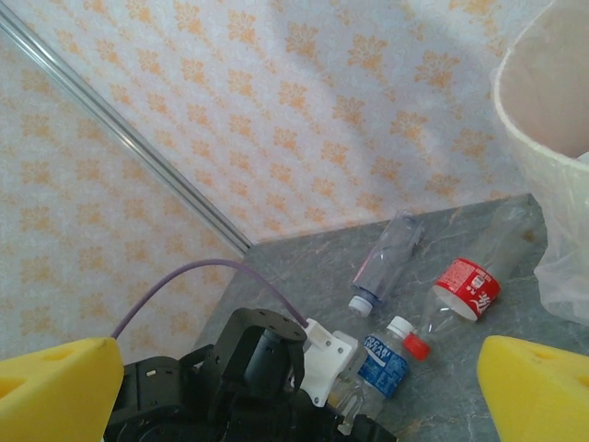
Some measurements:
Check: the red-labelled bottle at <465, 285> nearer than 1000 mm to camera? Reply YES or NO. YES
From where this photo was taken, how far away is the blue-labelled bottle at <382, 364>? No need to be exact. 421 mm
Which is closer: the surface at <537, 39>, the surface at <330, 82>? the surface at <537, 39>
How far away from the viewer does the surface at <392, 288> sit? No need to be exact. 541 mm
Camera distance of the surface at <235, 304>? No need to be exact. 810 mm
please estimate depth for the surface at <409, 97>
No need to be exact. 505 mm
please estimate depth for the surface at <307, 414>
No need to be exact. 347 mm
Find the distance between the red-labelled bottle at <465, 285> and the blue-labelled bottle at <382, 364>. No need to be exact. 133 mm
